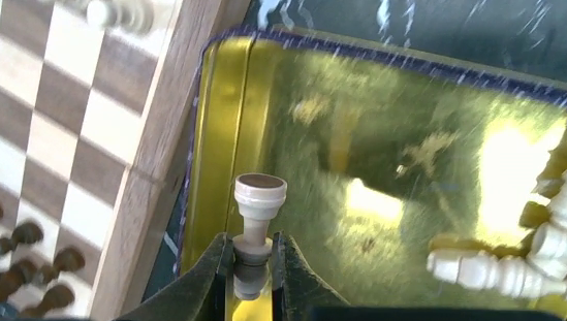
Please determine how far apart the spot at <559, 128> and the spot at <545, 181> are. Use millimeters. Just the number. 22
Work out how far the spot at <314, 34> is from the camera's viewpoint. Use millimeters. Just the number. 205
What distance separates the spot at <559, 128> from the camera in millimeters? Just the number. 178
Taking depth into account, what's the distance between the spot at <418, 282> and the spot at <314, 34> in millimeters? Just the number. 127
